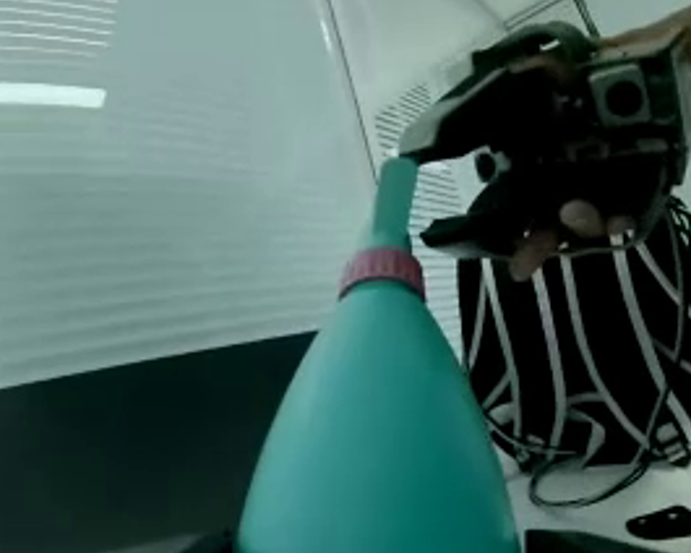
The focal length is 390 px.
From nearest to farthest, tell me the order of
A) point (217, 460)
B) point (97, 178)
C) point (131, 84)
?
point (217, 460) → point (97, 178) → point (131, 84)

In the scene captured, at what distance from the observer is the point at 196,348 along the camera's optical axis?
469 mm

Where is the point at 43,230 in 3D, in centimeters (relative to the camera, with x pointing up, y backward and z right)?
(6.0, -38.9, -33.4)

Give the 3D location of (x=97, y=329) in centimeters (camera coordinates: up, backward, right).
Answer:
(-5.1, -40.0, -27.5)

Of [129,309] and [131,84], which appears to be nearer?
[129,309]

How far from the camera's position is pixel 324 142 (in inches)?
28.52

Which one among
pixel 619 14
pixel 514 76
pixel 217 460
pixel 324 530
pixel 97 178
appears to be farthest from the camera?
pixel 619 14

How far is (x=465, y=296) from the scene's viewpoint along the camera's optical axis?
541 mm

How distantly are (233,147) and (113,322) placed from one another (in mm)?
314

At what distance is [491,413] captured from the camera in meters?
0.501

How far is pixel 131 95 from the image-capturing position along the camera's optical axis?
0.502 metres

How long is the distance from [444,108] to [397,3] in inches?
48.37

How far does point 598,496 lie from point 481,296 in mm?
291

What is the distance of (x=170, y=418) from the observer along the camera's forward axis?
37.3cm

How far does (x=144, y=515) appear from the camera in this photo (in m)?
0.326

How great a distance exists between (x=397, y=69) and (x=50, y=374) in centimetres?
99.9

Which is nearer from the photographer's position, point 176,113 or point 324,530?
point 324,530

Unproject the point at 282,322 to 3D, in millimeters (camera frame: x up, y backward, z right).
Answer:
(-64, -561, -91)

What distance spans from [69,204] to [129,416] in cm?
25.3

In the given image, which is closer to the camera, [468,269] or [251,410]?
[251,410]

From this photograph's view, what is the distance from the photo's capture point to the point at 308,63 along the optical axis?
2.488 feet

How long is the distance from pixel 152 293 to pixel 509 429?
0.495m

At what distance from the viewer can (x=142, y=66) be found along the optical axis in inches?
20.55
